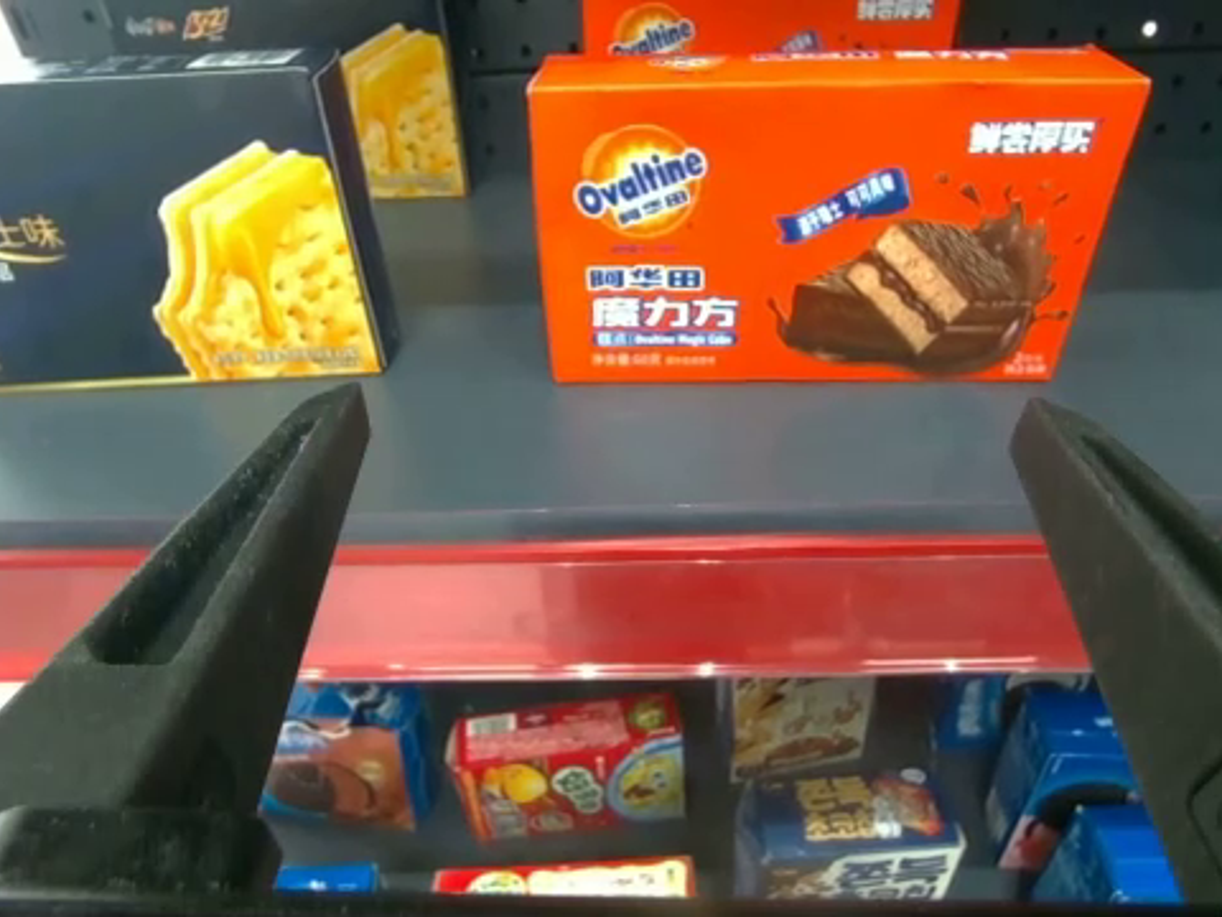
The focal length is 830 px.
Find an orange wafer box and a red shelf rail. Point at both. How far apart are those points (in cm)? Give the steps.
Orange wafer box: pixel (831, 217), depth ≈ 25.5 cm
Red shelf rail: pixel (650, 607), depth ≈ 23.7 cm
Gap across the image ≈ 12.9 cm
Depth gap = 25.5 − 23.7 = 1.8 cm
Distance = √(gap across the image² + depth gap²) = √(12.9² + 1.8²) = 13.0 cm
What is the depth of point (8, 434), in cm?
28.0
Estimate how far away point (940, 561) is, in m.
0.231
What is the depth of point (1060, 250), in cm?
25.7
